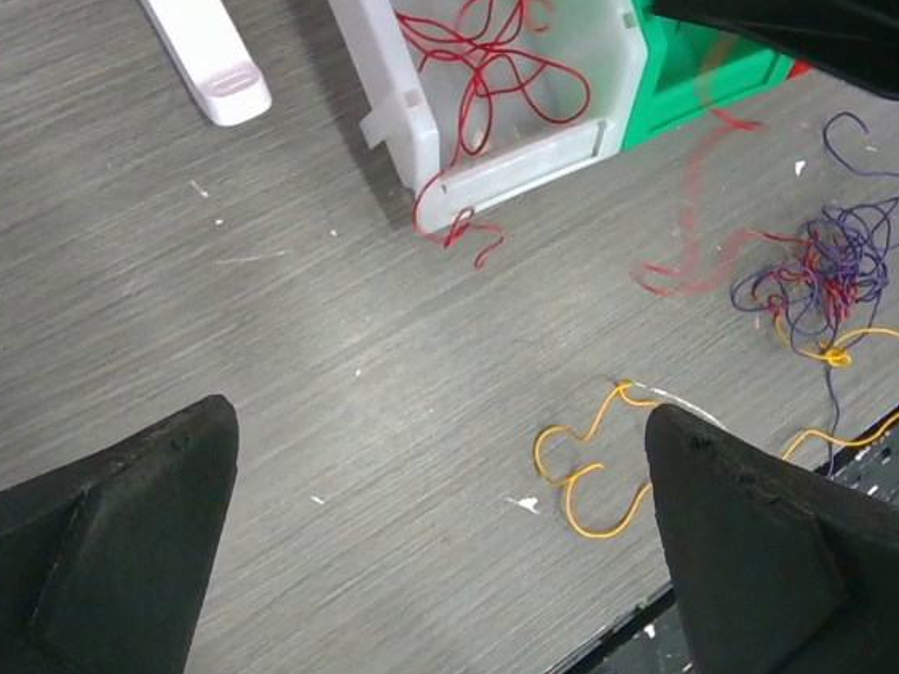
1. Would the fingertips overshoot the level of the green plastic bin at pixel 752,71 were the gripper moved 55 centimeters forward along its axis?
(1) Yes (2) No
(1) Yes
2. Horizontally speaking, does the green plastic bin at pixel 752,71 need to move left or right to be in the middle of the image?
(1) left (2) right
(1) left
